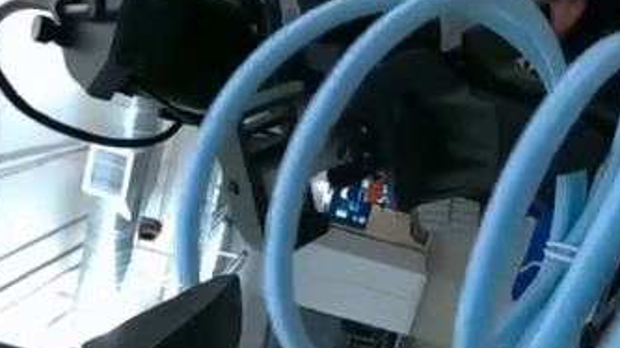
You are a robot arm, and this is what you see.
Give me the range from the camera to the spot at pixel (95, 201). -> ~4.4 m
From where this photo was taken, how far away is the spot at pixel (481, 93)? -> ~0.2 m
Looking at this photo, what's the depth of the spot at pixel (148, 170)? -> ~4.4 m
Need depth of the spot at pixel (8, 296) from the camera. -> ~3.7 m
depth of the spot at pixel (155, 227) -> ~4.4 m
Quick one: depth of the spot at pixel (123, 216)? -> ~4.3 m
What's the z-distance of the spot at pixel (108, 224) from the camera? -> ~4.3 m
